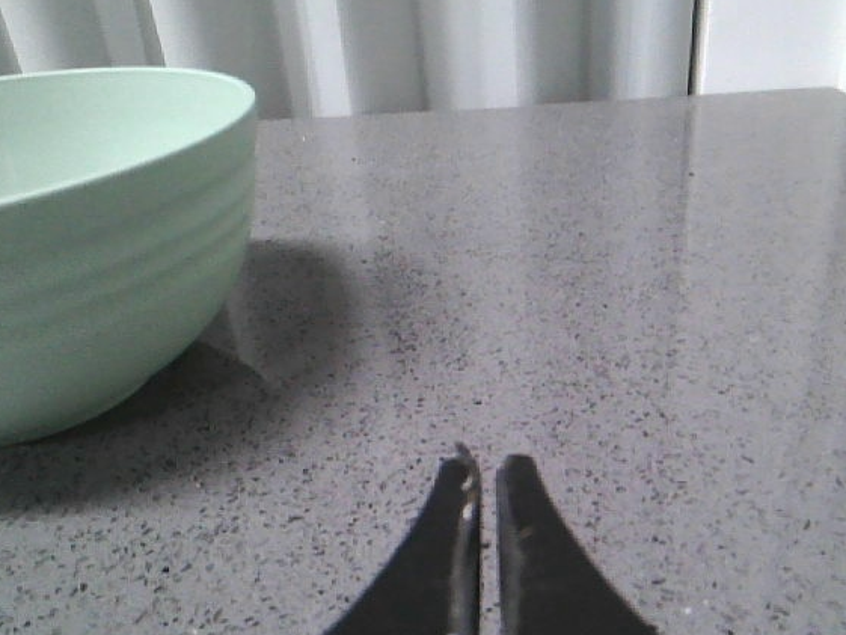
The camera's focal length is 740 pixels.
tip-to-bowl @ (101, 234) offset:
100 millimeters to the left, 20 millimeters up, 96 millimeters forward
